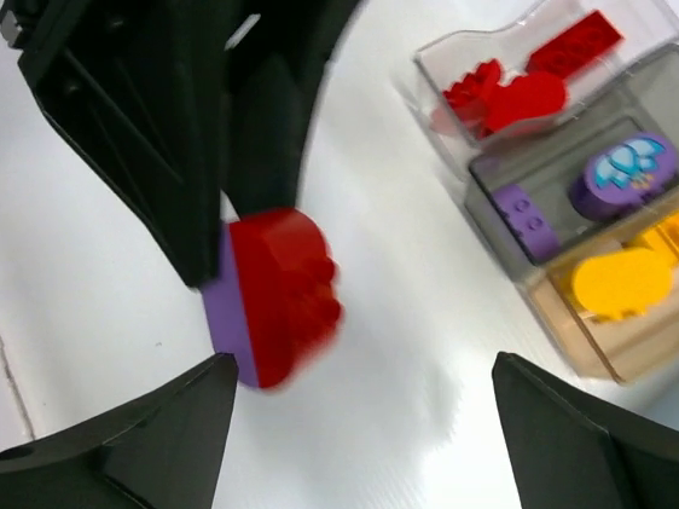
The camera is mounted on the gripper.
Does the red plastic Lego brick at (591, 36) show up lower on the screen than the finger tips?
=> no
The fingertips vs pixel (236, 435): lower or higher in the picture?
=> higher
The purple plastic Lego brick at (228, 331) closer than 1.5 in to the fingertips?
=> no
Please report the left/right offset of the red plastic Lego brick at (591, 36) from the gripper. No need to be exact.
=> right: 7 in
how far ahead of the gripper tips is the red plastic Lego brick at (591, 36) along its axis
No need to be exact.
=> roughly 12 in
